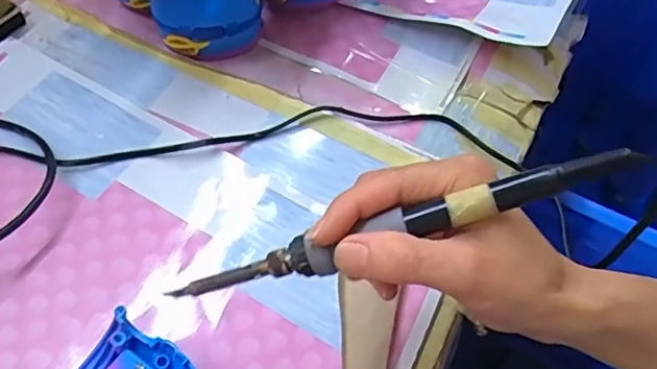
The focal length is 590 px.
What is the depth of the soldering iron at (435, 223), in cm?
25.8
